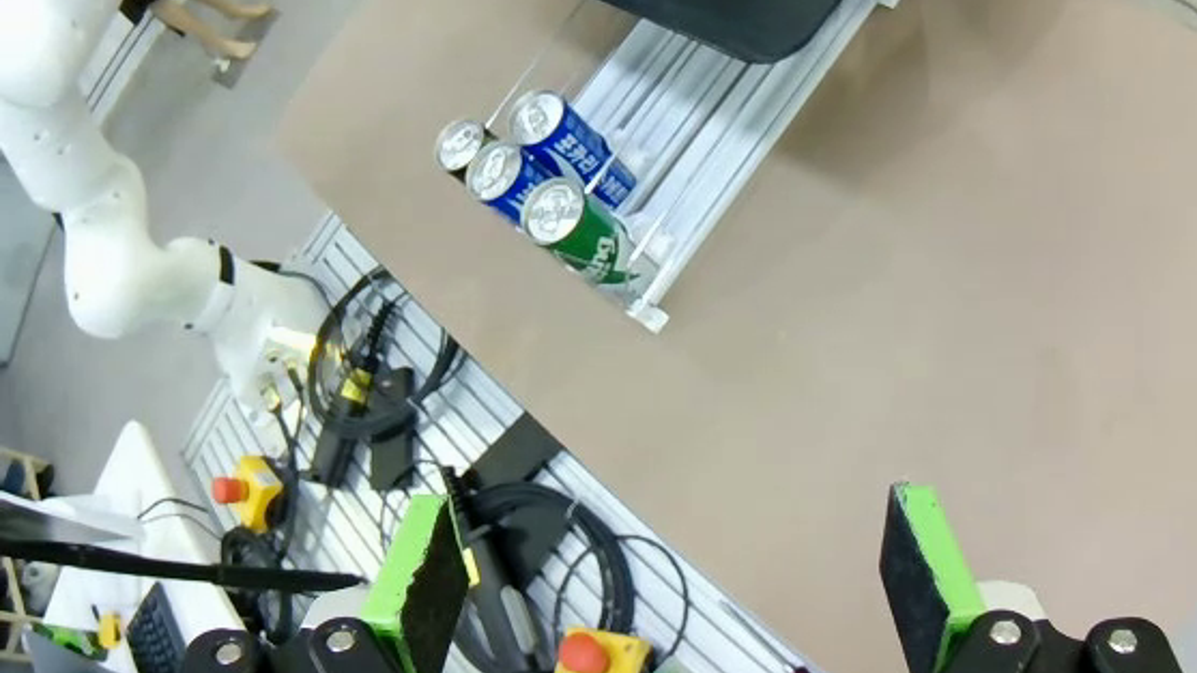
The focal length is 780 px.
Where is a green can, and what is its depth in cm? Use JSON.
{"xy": [566, 220], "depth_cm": 54.6}
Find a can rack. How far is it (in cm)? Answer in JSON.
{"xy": [684, 112], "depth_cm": 71.3}
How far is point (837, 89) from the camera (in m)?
0.668
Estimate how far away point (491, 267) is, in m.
0.747
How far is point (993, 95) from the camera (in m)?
0.609
